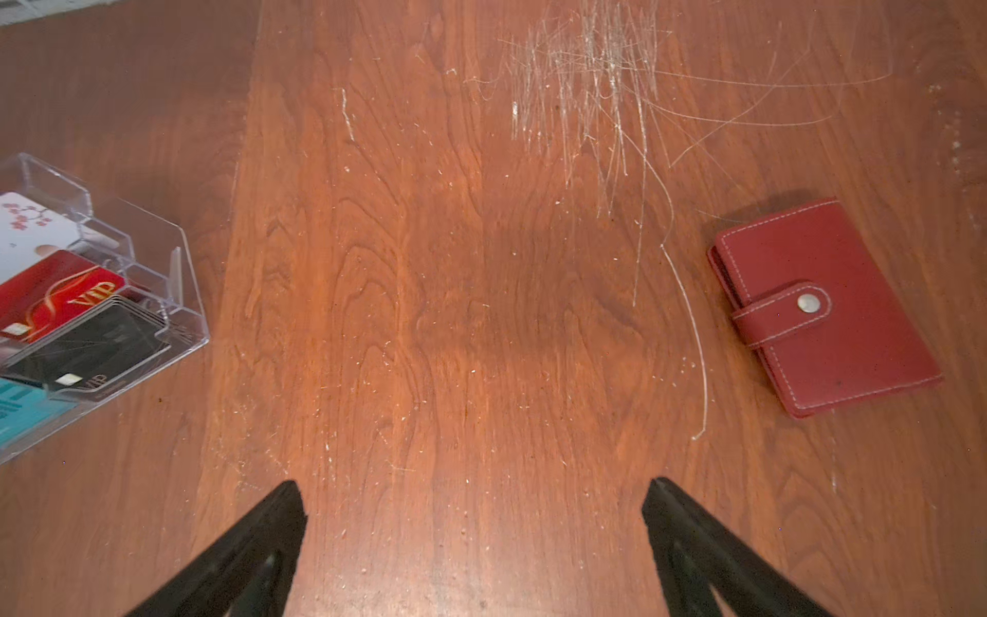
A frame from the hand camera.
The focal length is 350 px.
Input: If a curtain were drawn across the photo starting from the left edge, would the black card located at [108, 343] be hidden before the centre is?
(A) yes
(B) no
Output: A
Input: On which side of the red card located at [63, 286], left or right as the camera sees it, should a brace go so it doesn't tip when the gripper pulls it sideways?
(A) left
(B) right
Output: B
